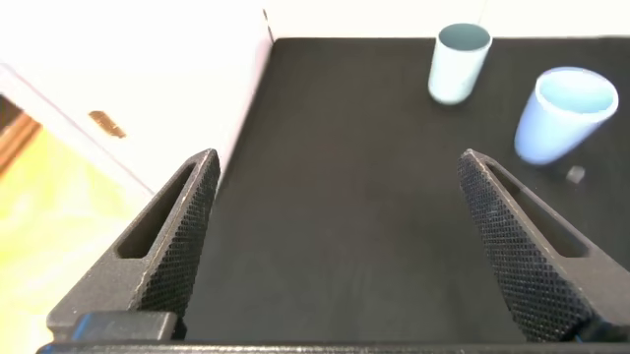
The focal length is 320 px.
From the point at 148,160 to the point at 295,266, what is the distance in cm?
22.4

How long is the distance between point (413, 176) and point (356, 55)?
0.297 m

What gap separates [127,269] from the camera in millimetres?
73

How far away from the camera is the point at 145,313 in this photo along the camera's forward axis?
63 millimetres

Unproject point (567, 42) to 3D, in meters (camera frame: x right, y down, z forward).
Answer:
(0.444, -0.229, 0.541)

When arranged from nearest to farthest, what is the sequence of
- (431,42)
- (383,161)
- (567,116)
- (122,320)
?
(122,320) → (567,116) → (383,161) → (431,42)

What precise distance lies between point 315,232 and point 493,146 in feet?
0.915

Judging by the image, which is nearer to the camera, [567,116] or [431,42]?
[567,116]

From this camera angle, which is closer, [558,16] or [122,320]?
[122,320]

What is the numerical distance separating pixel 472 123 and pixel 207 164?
0.465 metres

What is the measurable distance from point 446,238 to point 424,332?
112 millimetres

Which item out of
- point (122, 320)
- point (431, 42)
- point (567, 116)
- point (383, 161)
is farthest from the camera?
point (431, 42)

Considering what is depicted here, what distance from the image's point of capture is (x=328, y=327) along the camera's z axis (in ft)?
1.155

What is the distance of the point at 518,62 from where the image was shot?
1.740 ft

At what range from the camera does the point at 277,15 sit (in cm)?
64.0

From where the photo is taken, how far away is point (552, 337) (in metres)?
0.072

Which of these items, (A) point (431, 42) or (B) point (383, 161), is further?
(A) point (431, 42)

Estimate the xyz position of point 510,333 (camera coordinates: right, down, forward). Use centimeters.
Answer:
(20.7, 16.2, 32.3)

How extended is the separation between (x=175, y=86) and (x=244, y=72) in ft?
0.591

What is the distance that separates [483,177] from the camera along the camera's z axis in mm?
103

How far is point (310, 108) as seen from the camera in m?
0.550

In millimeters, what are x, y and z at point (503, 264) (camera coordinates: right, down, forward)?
(57, 26, 93)

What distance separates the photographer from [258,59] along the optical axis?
0.610 metres
